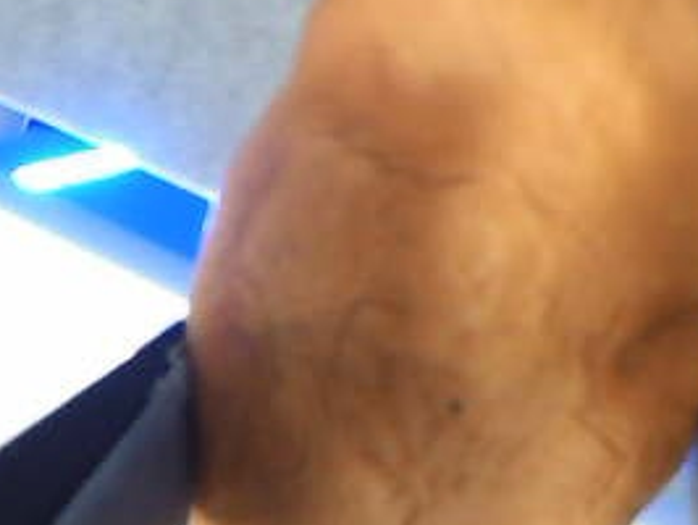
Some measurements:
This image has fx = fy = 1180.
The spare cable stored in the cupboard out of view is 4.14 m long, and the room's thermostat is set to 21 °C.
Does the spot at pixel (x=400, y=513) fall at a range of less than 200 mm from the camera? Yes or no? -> Yes
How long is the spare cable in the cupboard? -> 4.14 m
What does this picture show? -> A blurry close-up of a brown, creased surface that looks like skin with a small dark spot, beside a bright white area, a glowing blue-white light and a dark item on the left.
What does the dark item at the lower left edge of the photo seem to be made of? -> Probably dark fabric
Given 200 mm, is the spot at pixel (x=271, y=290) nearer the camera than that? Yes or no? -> Yes
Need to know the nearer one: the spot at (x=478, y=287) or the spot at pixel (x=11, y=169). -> The spot at (x=478, y=287) is closest.
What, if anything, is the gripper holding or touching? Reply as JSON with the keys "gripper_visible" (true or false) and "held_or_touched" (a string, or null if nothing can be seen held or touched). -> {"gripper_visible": false, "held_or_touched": null}
